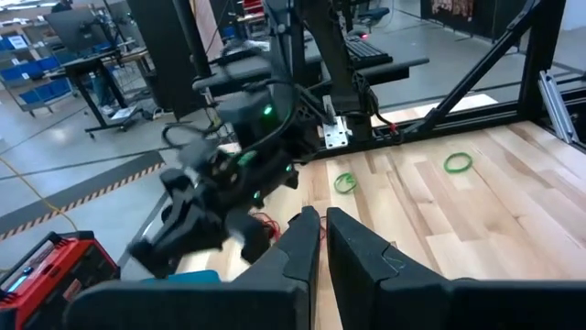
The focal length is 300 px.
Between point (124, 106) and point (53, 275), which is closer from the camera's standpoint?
point (53, 275)

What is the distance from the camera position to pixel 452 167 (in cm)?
56.0

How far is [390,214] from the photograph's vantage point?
19.46 inches

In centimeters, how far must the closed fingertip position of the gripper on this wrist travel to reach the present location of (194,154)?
23.4

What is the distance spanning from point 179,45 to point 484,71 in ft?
12.10

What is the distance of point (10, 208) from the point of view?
2839 millimetres

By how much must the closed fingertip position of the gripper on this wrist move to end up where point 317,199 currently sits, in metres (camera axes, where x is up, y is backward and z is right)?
(-0.041, -0.461, 0.031)

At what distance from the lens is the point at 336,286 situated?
3.43 inches

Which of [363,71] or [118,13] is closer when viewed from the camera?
[363,71]

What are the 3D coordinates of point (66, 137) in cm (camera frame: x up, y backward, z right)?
(44.2, -434.3, -339.2)

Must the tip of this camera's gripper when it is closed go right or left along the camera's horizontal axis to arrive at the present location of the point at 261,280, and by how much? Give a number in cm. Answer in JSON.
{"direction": "left", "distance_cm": 1.7}

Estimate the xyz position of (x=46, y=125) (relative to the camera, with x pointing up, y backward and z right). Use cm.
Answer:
(72.1, -495.7, -421.4)

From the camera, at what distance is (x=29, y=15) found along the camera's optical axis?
4.30 meters

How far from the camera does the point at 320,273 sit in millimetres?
426

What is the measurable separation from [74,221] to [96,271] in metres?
1.17

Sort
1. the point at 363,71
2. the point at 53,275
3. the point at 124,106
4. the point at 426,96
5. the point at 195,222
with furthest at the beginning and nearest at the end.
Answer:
1. the point at 124,106
2. the point at 426,96
3. the point at 53,275
4. the point at 363,71
5. the point at 195,222

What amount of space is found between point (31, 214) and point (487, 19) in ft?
17.80

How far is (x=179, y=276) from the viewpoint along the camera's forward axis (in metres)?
0.39

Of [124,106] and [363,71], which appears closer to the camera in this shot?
[363,71]

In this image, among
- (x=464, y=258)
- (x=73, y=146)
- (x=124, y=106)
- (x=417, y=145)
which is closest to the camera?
(x=464, y=258)

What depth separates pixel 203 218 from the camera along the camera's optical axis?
0.31 meters

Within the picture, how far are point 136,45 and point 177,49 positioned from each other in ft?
5.25

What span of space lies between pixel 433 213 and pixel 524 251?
125 mm

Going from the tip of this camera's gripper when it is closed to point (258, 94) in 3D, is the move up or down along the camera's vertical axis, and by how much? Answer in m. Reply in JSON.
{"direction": "up", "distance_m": 0.105}

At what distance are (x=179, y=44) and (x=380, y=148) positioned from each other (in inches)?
141.02

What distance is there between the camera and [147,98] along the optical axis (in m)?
4.63

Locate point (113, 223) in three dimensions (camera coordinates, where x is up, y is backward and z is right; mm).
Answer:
(-421, -2239, -1382)
